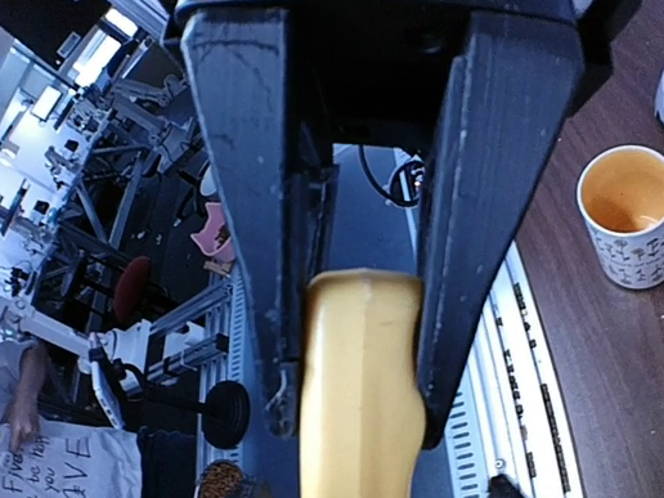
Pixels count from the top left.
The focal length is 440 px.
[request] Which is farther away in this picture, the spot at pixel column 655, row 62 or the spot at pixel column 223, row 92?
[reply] The spot at pixel column 655, row 62 sits farther back.
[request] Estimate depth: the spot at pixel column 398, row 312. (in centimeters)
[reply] 7.4cm, roughly.
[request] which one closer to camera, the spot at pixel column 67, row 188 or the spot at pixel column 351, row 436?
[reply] The spot at pixel column 351, row 436 is the nearer one.
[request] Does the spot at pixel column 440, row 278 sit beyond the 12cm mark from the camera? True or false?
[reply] false
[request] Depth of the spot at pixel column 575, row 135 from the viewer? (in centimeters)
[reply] Looks like 47.5cm.
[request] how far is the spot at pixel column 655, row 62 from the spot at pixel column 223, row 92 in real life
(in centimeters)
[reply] It comes to 61.4cm.
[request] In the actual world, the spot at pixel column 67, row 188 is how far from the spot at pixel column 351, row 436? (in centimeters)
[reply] I get 386.5cm.
